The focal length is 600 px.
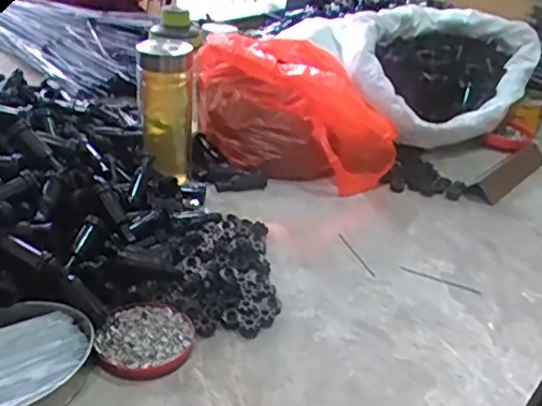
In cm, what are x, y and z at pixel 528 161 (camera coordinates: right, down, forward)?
(38.9, -6.3, 90.5)

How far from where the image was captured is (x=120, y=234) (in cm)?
58.4

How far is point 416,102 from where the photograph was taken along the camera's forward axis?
3.146ft

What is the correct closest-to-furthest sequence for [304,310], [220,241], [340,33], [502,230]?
[304,310], [220,241], [502,230], [340,33]

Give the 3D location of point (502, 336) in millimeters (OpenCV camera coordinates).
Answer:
(215, 124, 555)

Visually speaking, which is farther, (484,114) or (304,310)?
(484,114)

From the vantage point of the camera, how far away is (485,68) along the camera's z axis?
1.01 metres

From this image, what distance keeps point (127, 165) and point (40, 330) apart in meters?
0.27

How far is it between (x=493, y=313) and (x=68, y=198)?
42.7 centimetres

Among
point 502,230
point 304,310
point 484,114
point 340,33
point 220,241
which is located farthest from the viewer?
point 340,33

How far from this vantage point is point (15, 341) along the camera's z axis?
472mm

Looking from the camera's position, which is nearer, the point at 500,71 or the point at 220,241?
the point at 220,241

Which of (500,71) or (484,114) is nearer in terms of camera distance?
(484,114)

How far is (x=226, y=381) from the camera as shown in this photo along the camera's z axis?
1.569ft

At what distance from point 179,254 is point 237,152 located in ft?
0.76

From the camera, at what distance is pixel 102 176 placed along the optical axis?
0.64 metres

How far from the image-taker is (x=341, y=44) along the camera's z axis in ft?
3.24

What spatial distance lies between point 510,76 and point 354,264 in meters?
0.55

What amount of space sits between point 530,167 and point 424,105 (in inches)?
7.37

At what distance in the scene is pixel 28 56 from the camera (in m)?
1.07

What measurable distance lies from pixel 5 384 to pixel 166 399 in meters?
0.12

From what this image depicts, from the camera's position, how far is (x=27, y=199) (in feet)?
1.81

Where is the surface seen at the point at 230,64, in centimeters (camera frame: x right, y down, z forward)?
(-5.7, -19.4, 84.0)
